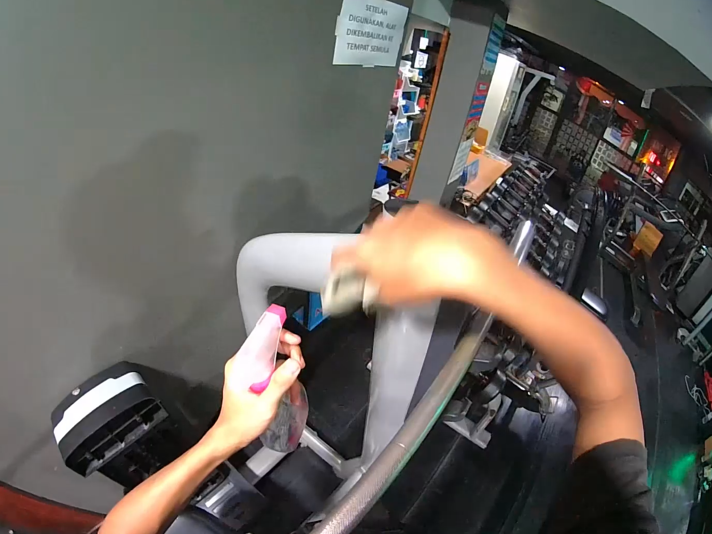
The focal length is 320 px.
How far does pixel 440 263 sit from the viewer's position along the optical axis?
21.3cm

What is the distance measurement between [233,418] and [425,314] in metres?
0.26

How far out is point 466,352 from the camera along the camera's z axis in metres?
0.40

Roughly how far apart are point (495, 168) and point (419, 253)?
2.26 m

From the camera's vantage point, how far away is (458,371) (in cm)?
37.4

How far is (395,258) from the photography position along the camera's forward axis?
0.23m

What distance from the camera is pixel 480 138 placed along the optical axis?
224.4 cm

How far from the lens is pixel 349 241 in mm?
275

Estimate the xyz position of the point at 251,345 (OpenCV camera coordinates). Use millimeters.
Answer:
(-89, 67, 256)

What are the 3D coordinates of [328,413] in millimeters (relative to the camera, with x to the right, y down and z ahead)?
(-134, 737, 1487)

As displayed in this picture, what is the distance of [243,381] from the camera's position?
26.0 centimetres

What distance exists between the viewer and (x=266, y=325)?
0.872ft

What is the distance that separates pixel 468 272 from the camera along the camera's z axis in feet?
0.68

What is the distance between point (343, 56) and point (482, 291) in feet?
2.38

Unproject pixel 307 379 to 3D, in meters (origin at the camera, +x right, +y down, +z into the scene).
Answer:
(-0.253, 0.590, 1.598)
